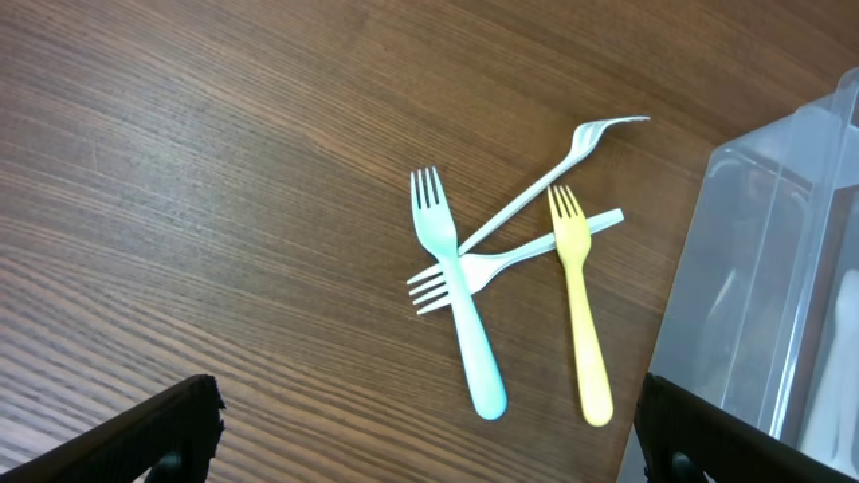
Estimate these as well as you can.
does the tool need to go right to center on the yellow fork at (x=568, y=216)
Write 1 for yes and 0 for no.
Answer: 1
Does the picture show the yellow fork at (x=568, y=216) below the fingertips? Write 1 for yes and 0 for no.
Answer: 0.
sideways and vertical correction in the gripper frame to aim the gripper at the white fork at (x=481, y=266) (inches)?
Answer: Aligning the claw with the white fork at (x=481, y=266) in gripper coordinates takes 1.3 in to the right and 2.4 in down.
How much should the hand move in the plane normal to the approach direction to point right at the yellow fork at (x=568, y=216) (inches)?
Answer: The gripper should go 3.6 in to the right and 1.6 in down.
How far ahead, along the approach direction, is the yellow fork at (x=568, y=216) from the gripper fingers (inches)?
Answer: The yellow fork at (x=568, y=216): 7.8 in.
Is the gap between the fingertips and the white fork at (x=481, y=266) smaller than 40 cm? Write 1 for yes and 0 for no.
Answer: 1
